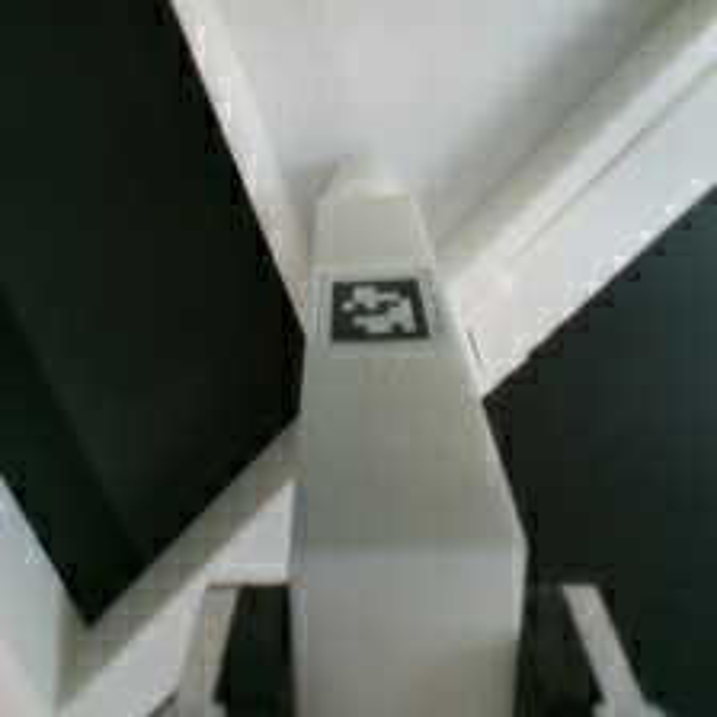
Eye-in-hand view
what is distance of the point at x=606, y=328 to the camera
(in mm) A rough figure will do. Answer: 208 mm.
Measure how much further back the point at x=504, y=417 is relative to the point at x=593, y=619. (in mm) A rough figure will do. Answer: 136 mm.
Which sits in front relative to the camera, the point at x=395, y=641 or the point at x=654, y=625? Answer: The point at x=395, y=641.
Work out how far the point at x=571, y=292 is from the camera's viewpoint. (in mm) A rough figure will do. Answer: 174 mm.
In the actual world, the point at x=654, y=625 is how far from the point at x=395, y=641? (in mm) A rough figure will do. Answer: 224 mm.
How long would a straight line from the point at x=94, y=513 to the point at x=571, y=292 be? (in mm) A rough figure will do. Answer: 197 mm.
